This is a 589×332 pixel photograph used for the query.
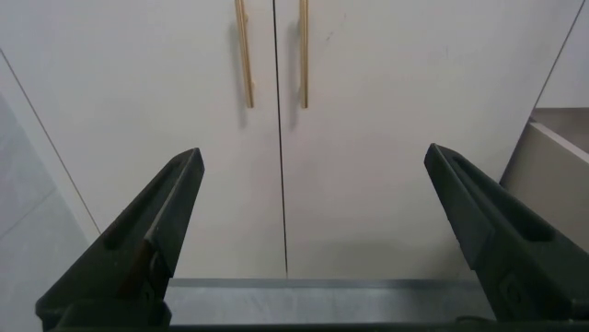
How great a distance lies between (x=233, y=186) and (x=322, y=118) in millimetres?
198

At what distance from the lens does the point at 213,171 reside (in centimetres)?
50.7

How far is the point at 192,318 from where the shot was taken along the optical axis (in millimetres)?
727

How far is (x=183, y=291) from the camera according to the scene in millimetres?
774

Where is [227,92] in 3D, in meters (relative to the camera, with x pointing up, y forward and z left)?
(0.108, 0.426, 0.092)

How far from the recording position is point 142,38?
0.382 metres

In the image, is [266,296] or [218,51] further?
[266,296]

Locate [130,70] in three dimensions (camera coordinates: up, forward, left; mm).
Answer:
(133, 405, 220)

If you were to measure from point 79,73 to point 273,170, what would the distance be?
0.307m

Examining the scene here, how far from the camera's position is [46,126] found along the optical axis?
17.73 inches

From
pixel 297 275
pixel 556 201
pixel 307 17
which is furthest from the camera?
pixel 297 275

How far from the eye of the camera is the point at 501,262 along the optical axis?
0.081 m

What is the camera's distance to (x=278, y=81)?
0.420 meters

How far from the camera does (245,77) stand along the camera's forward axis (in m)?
0.394

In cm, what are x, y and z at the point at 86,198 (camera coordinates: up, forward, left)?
(-5.3, 53.6, 36.9)

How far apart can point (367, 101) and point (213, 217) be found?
1.145ft

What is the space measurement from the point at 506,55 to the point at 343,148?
25.3 centimetres

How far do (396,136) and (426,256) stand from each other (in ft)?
1.065

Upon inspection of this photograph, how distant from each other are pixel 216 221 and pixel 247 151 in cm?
17.5

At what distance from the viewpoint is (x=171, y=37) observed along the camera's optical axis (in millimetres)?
382

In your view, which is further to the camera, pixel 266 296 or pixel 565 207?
pixel 266 296

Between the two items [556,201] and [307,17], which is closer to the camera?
[307,17]

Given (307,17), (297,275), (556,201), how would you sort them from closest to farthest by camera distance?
(307,17), (556,201), (297,275)
